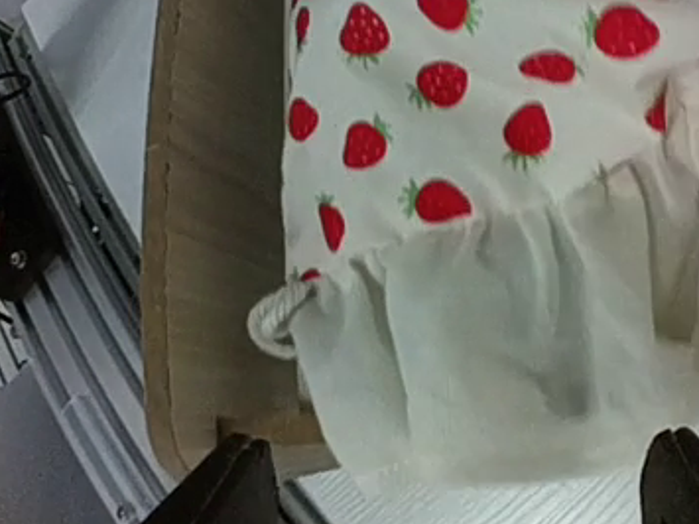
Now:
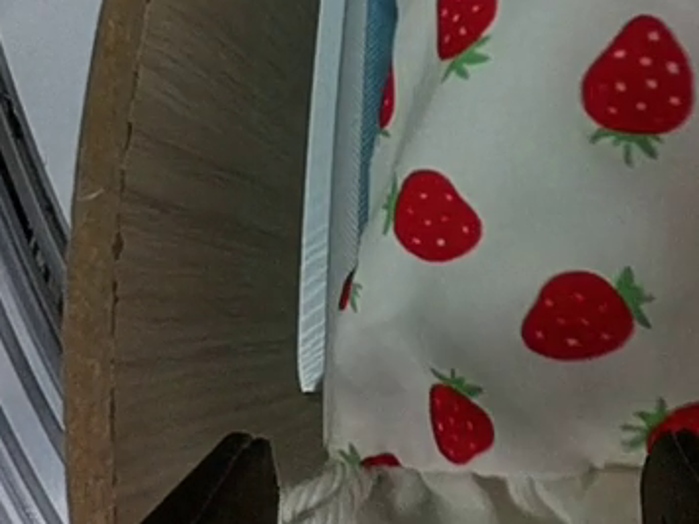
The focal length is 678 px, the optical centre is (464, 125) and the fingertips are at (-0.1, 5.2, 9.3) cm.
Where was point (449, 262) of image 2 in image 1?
[309, 137]
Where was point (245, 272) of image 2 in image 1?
[252, 216]
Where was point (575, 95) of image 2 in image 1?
[338, 45]
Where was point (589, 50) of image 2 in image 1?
[340, 24]
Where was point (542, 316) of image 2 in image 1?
[350, 149]
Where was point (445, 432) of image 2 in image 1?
[328, 233]
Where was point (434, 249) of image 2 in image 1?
[304, 133]
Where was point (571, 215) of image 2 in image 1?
[349, 98]
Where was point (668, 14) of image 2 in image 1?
out of view
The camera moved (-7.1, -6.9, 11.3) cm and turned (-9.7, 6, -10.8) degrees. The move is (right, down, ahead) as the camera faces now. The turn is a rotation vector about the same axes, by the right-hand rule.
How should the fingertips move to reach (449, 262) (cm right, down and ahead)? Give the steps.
In image 1: (309, 137)
Lens distortion: small
Without the rotation = (309, 137) rotated by (9.7, -6, 10.8) degrees = (241, -17)
Parallax in y = -17 - 262 = -279 px
Pixels from centre = -17 - 125 = -142 px
Depth = (focal length * move down - pixels from centre * move ahead) / parallax = (678 * (-6.9) - (-142) * 11.3) / (-279) = (-4678.2 - (-1604.6)) / (-279) = -3073.6 / (-279) = 11.0 cm
Right of the camera = (x - centre x) * depth / focal length = (449 - 464) * 11.0 / 678 = -0.2 cm
Down from the camera = (y - centre y) * depth / focal length = (262 - 125) * 11.0 / 678 = 2.2 cm
From the fingertips = (right, down, depth) - fingertips = (-0.2, 2.2, 11.0) - (-0.1, 5.2, 9.3) = (-0.1, -3.0, 1.7) cm
If I closed now, would that point be between the fingertips? no
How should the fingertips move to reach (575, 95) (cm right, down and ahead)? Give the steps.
In image 1: (338, 45)
Lens distortion: small
Without the rotation = (338, 45) rotated by (9.7, -6, 10.8) degrees = (286, -109)
Parallax in x = 286 - 575 = -289 px
Pixels from centre = 286 - 464 = -178 px
Depth = (focal length * move right - pixels from centre * move ahead) / parallax = (678 * (-7.1) - (-178) * 11.3) / (-289) = (-4813.8 - (-2011.4)) / (-289) = -2802.4 / (-289) = 9.7 cm
Right of the camera = (x - centre x) * depth / focal length = (575 - 464) * 9.7 / 678 = 1.6 cm
Down from the camera = (y - centre y) * depth / focal length = (95 - 125) * 9.7 / 678 = -0.4 cm
From the fingertips = (right, down, depth) - fingertips = (1.6, -0.4, 9.7) - (-0.1, 5.2, 9.3) = (1.7, -5.6, 0.4) cm
If I closed now, would that point be between the fingertips? no
